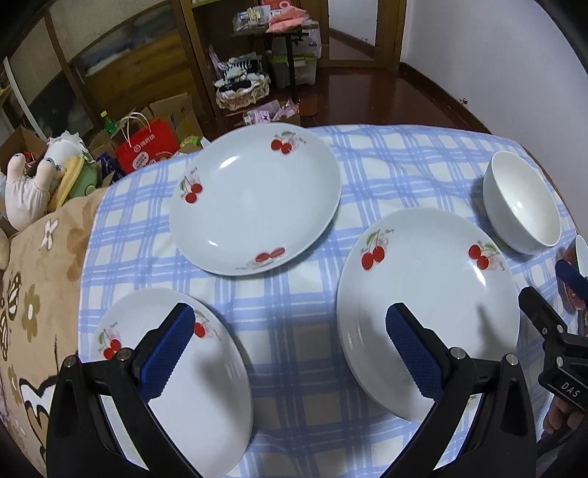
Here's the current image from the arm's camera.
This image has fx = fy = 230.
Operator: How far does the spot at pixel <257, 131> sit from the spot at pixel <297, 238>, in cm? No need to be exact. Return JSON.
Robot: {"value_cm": 15}
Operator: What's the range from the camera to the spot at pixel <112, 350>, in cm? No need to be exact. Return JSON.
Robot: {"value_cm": 16}
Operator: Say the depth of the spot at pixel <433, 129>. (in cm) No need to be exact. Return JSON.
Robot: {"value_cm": 27}
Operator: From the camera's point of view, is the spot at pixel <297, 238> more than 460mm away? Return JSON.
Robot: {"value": false}
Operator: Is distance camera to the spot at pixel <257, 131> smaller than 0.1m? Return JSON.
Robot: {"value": false}
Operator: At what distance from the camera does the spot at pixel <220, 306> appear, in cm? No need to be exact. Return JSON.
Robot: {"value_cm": 19}
